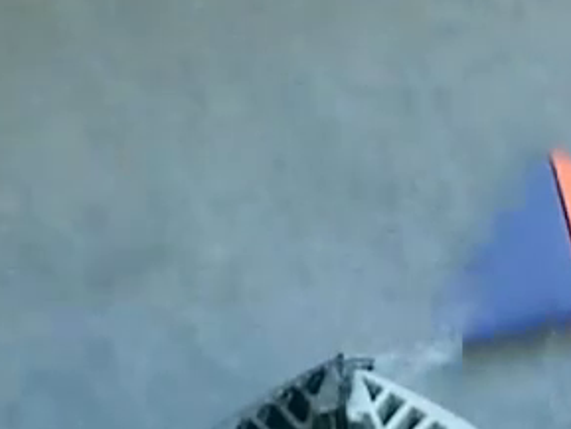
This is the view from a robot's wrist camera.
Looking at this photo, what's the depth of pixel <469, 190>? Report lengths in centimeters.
The estimated depth of pixel <469, 190> from the camera is 26.2 cm.
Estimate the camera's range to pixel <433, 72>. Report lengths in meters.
From where the picture was taken, pixel <433, 72> is about 0.286 m away.
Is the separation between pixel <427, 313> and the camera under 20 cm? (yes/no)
No.
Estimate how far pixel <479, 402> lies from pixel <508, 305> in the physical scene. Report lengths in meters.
The distance from pixel <508, 305> to pixel <479, 402> is 0.027 m.
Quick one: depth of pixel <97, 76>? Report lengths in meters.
Measured from the camera, pixel <97, 76> is 0.352 m away.
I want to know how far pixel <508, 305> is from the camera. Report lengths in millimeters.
Pixel <508, 305> lies at roughly 235 mm from the camera.
